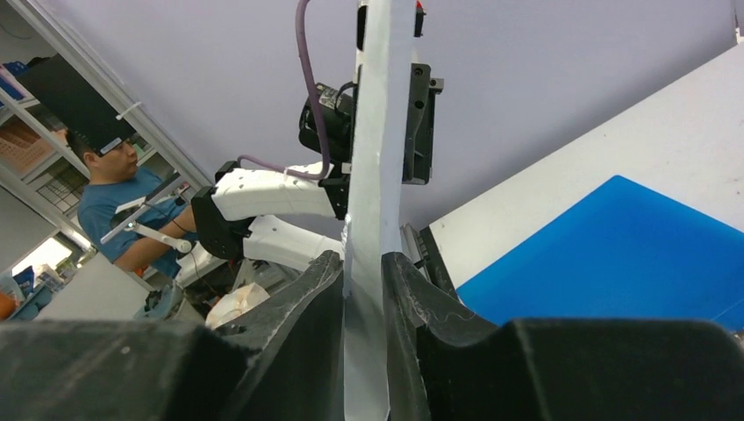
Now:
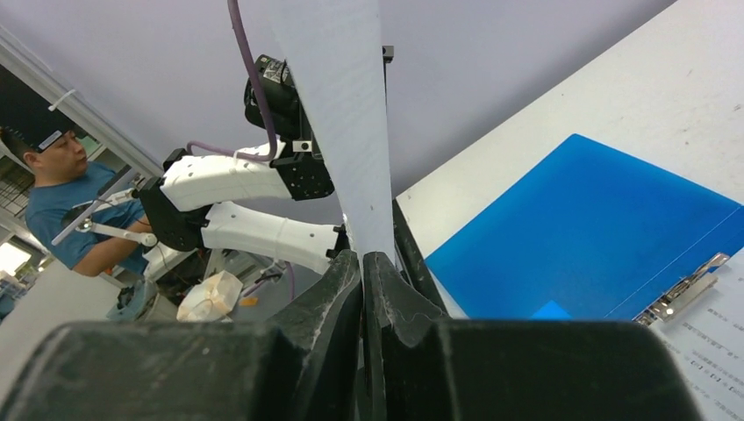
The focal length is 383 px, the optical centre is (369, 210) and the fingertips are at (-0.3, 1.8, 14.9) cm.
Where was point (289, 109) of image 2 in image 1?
[341, 133]
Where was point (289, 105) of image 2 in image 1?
[340, 130]
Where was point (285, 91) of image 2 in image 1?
[338, 117]
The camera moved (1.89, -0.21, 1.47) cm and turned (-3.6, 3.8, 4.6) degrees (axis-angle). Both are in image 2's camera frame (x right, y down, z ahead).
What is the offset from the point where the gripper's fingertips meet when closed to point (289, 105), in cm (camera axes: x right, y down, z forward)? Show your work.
Match in image 1: (340, 130)
Lens distortion: small, but there's too little parallax to triangulate reliably
Depth ≈ 37.4 cm
Right of the camera = (x - centre x) * depth / focal length = (289 - 369) * 37.4 / 383 = -7.8 cm
Down from the camera = (y - centre y) * depth / focal length = (105 - 210) * 37.4 / 383 = -10.3 cm
From the fingertips = (right, down, depth) - fingertips = (-7.8, -10.3, 37.4) - (-0.3, 1.8, 14.9) = (-7.5, -12.1, 22.5) cm
Is that point where the fingertips would close? no
